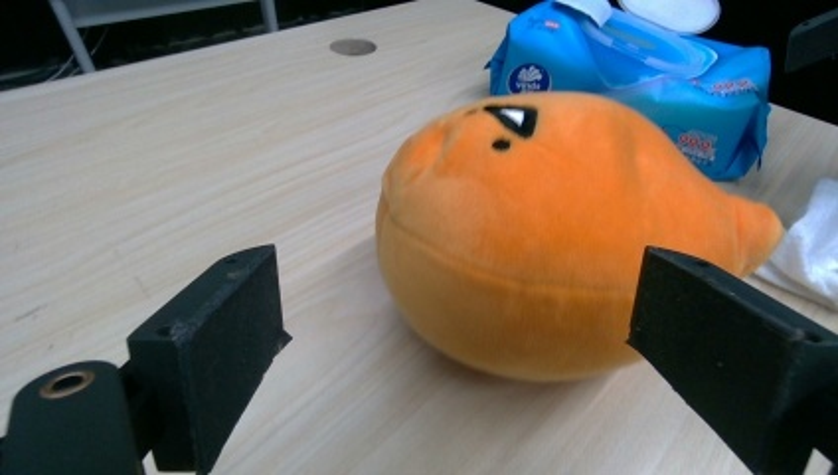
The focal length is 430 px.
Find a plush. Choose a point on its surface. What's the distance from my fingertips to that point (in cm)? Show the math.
Where the fingertips would meet: pixel (455, 266), depth ≈ 11.4 cm
Plush: pixel (554, 232), depth ≈ 12.7 cm
Forward = object depth − fingertip depth = 12.7 − 11.4 = 1.3 cm
Right of the fingertips ≈ 3.1 cm
Down from the fingertips ≈ -0.9 cm
Straight-line distance = √(forward² + right² + down²) = √(1.3² + 3.1² + (-0.9)²) = 3.5 cm
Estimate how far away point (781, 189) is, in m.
0.313
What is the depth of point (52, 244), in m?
0.234
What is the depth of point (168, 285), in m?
0.218
